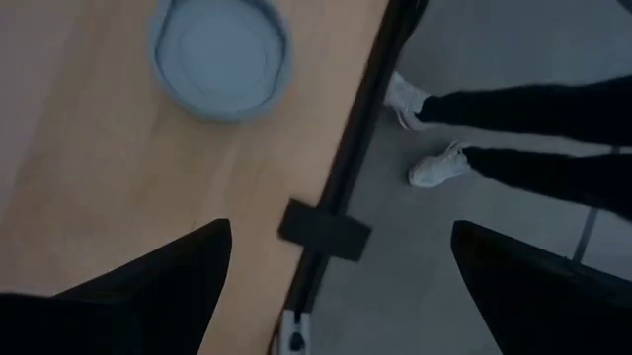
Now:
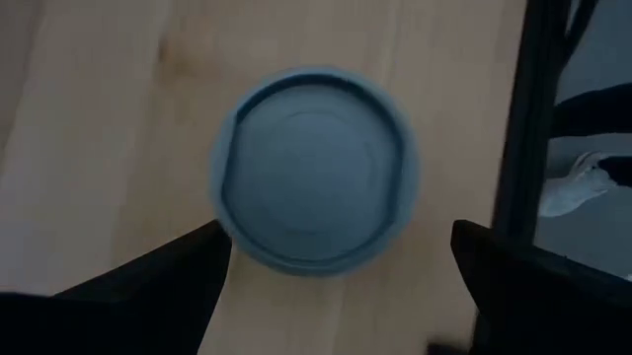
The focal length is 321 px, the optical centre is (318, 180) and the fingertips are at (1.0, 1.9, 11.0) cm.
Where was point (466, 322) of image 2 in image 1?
[318, 187]
